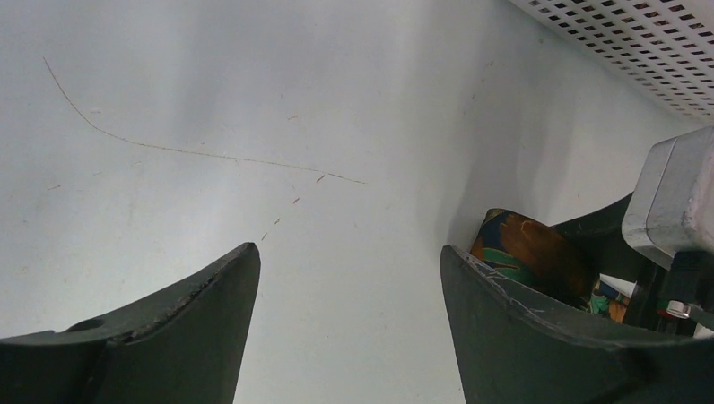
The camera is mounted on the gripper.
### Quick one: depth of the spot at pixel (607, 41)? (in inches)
10.9 in

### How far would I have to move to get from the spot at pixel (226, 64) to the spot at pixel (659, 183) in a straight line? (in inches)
7.7 in

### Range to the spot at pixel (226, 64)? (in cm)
20.4 cm

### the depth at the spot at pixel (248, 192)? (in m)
0.206 m

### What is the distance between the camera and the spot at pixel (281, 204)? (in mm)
214 mm

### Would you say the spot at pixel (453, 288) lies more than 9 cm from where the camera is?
yep

